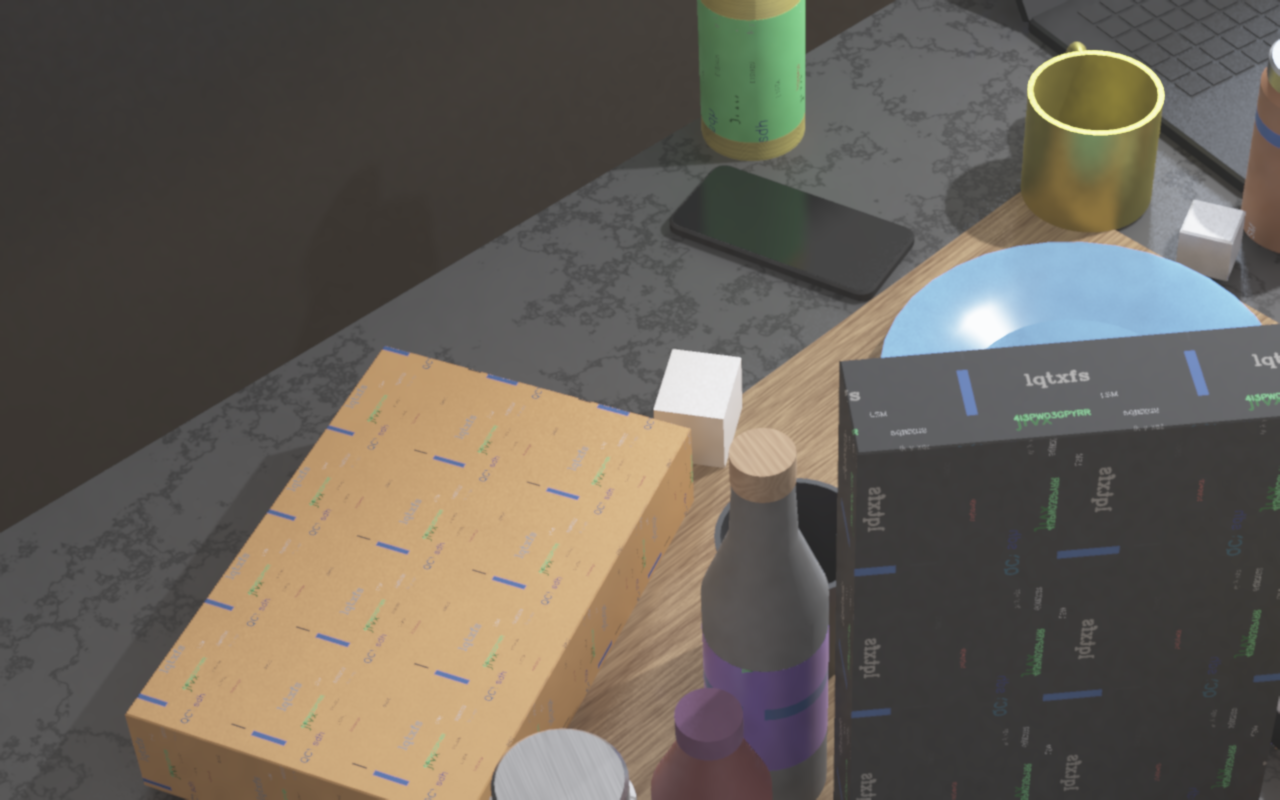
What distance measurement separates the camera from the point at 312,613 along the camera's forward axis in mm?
1362

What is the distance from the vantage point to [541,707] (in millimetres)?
1328

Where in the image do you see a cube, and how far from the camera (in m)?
[1210,239], 1.578 m

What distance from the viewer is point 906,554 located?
112.2 centimetres

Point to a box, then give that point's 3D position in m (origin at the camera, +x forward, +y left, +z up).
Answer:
(417, 594), at (1.369, 0.114, -0.099)

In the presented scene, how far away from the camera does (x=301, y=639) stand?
1350 millimetres

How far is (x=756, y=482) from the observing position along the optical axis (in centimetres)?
118.2

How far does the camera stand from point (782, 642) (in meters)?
1.24

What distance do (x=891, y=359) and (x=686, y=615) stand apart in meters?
0.35

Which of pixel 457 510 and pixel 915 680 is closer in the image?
pixel 915 680

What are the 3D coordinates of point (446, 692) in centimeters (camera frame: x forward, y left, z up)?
(132.2, 9.5, -14.4)

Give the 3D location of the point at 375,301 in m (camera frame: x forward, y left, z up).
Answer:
(1.848, 0.182, 0.068)

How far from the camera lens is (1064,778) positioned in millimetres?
1240

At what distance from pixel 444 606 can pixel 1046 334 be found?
1.370 ft

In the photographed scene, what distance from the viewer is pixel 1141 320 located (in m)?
1.56

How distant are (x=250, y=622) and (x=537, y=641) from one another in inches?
5.80

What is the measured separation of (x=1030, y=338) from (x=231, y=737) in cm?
53.6

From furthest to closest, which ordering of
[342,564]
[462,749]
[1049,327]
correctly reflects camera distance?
[1049,327] → [342,564] → [462,749]

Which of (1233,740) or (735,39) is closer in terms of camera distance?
(1233,740)
